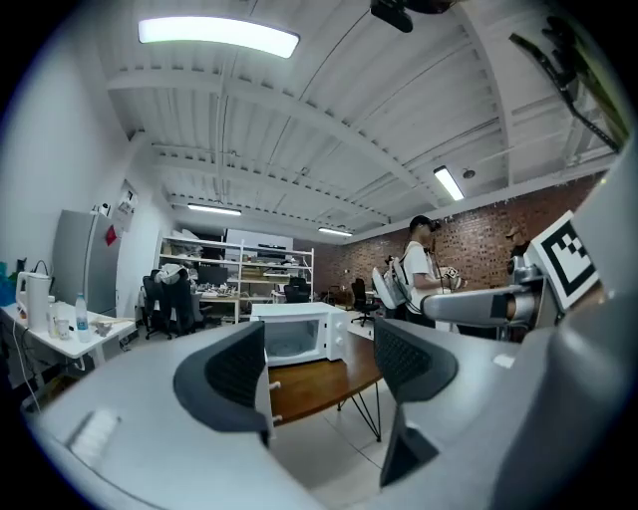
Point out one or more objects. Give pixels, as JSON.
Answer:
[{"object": "microwave", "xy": [298, 335]}]

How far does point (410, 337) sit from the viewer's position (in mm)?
86

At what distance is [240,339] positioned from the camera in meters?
0.073

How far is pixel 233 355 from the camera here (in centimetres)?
6.5

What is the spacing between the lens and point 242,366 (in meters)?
0.069

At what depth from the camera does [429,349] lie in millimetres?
68
